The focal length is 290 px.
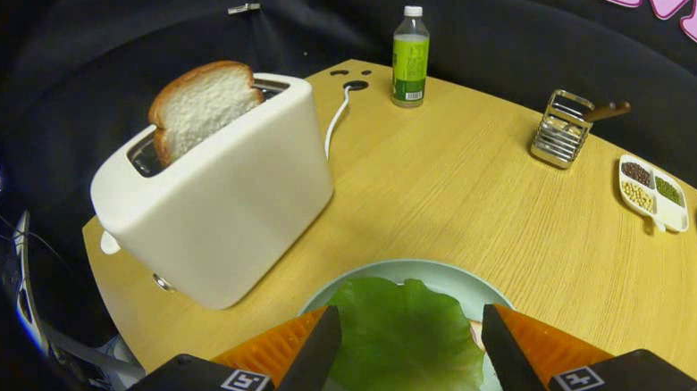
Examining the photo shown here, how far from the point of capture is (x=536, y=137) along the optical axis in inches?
14.87

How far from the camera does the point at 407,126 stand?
0.470 meters

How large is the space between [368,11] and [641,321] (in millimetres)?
883

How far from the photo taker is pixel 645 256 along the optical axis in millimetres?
228

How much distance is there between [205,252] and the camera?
0.208 metres

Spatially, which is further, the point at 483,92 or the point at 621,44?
the point at 483,92

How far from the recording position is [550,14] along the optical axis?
13.88 inches

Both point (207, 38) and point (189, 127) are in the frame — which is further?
point (207, 38)

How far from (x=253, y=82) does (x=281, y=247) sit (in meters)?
0.184

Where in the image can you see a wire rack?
[561, 128]

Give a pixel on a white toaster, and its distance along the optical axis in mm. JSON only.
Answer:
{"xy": [217, 197], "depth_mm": 198}

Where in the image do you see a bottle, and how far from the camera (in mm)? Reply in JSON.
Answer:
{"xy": [410, 57], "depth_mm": 428}

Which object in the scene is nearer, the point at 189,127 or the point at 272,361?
the point at 272,361

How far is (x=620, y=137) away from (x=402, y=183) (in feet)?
1.679

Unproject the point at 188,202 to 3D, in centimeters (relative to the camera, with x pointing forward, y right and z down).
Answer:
(17.8, -11.0, 0.5)

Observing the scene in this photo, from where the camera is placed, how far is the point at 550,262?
260 millimetres

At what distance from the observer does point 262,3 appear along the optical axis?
0.682m

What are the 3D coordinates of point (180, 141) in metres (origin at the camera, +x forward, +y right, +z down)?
(0.208, -0.141, -0.049)

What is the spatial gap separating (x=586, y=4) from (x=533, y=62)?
200mm

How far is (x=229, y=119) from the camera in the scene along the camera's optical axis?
0.767 feet
